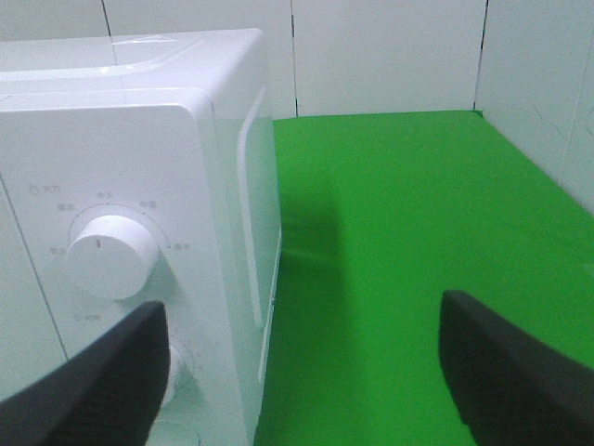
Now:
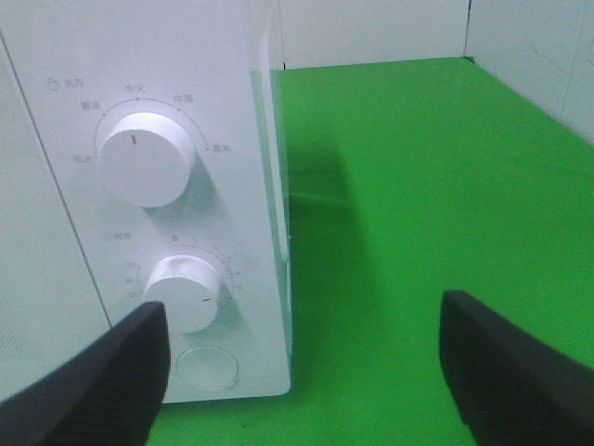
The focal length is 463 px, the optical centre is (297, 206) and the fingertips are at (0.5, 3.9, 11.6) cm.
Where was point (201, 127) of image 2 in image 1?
[164, 228]
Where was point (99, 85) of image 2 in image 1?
[74, 191]
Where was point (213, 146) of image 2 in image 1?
[174, 244]
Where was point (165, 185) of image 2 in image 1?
[126, 282]
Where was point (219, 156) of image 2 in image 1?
[180, 253]
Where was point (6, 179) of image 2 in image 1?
out of view
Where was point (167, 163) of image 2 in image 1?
[127, 264]
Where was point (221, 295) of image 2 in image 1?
[181, 375]
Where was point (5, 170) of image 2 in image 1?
out of view
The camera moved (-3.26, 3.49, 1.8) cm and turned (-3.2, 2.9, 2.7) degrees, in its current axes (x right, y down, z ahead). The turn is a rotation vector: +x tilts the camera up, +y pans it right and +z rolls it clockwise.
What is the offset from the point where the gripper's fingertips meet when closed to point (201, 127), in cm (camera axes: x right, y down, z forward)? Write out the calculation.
Match in image 1: (164, 228)
Lens distortion: small
Corrected for the turn = (164, 228) rotated by (3.2, -2.9, -2.7) degrees = (139, 209)
Disparity in y = 209 - 127 = 82 px
Pixels from centre = 209 - 206 = 3 px
Depth = (focal length * move down - pixels from centre * move ahead) / disparity = (463 * 3.49 - 3 * 1.8) / 82 = (1615.87 - 5.4) / 82 = 1610.47 / 82 = 19.6 cm
Right of the camera = (x - centre x) * depth / focal length = (201 - 297) * 19.6 / 463 = -4.1 cm
Down from the camera = (y - centre y) * depth / focal length = (127 - 206) * 19.6 / 463 = -3.3 cm
From the fingertips = (right, down, depth) - fingertips = (-4.1, -3.3, 19.6) - (0.5, 3.9, 11.6) = (-4.6, -7.2, 8.0) cm
Is that point where the fingertips would close? no
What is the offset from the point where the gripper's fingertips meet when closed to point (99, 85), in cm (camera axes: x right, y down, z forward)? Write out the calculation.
Match in image 1: (74, 191)
Lens distortion: small
Corrected for the turn = (74, 191) rotated by (3.2, -2.9, -2.7) degrees = (43, 176)
Disparity in y = 176 - 85 = 91 px
Pixels from centre = 176 - 206 = -30 px
Depth = (focal length * move down - pixels from centre * move ahead) / disparity = (463 * 3.49 - (-30) * 1.8) / 91 = (1615.87 - (-54)) / 91 = 1669.87 / 91 = 18.4 cm
Right of the camera = (x - centre x) * depth / focal length = (99 - 297) * 18.4 / 463 = -7.9 cm
Down from the camera = (y - centre y) * depth / focal length = (85 - 206) * 18.4 / 463 = -4.8 cm
From the fingertips = (right, down, depth) - fingertips = (-7.9, -4.8, 18.4) - (0.5, 3.9, 11.6) = (-8.4, -8.7, 6.8) cm
Is that point where the fingertips would close? no
